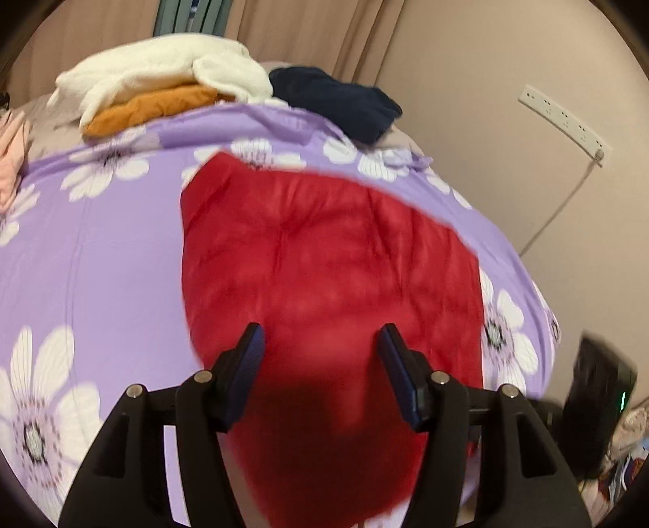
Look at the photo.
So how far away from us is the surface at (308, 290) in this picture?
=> 13.0 centimetres
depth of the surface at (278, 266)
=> 13.7 centimetres
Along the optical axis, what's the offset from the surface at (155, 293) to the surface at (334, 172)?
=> 24.1 centimetres
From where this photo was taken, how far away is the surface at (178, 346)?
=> 18.5 centimetres
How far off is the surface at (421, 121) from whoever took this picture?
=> 99.9 centimetres
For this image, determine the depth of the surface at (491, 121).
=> 69.4 centimetres
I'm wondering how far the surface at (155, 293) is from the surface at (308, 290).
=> 18.1 centimetres
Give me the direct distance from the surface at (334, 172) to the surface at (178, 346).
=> 39.1 centimetres
